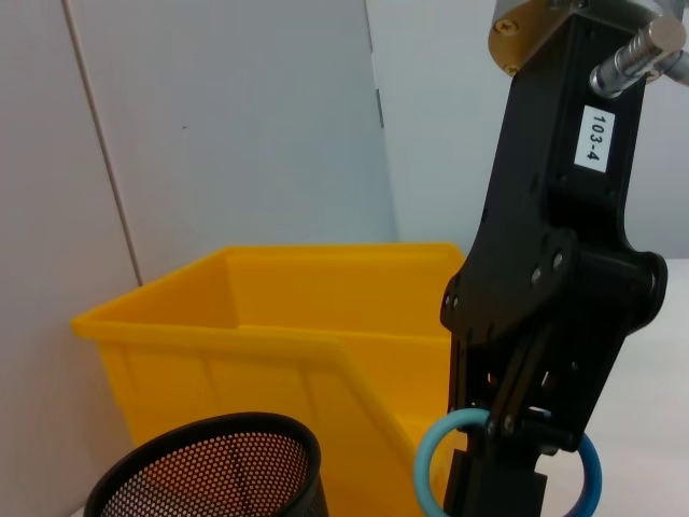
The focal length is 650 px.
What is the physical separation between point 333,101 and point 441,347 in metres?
0.358

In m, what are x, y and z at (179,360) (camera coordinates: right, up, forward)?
(-0.084, -0.053, 0.350)

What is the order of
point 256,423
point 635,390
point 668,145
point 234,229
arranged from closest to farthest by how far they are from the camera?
1. point 256,423
2. point 635,390
3. point 234,229
4. point 668,145

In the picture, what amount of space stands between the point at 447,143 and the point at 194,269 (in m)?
0.409

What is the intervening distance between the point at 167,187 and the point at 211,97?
9.0 centimetres

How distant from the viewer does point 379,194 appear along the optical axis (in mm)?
775

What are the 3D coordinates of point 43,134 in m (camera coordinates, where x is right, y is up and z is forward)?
(-0.175, 0.075, 0.394)

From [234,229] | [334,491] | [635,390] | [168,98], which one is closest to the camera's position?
[334,491]

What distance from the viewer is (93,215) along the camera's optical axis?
1.389ft

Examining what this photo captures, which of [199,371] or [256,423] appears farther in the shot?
[199,371]

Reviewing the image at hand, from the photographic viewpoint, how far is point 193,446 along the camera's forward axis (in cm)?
27.2

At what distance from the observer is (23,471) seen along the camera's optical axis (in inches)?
15.05

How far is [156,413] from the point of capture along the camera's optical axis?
38.0 cm

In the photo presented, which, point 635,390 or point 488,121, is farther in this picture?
point 488,121

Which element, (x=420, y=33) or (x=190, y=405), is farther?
(x=420, y=33)

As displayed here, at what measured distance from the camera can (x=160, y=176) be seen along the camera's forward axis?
473 millimetres

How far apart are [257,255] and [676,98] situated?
1.605 feet

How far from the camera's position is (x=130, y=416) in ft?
1.301

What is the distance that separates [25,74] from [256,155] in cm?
21.6

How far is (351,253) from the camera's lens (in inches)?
16.86

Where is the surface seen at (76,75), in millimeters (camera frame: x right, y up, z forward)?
(-163, 116, 414)

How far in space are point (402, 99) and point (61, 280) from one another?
0.477 metres

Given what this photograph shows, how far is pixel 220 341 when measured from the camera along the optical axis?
0.326 metres
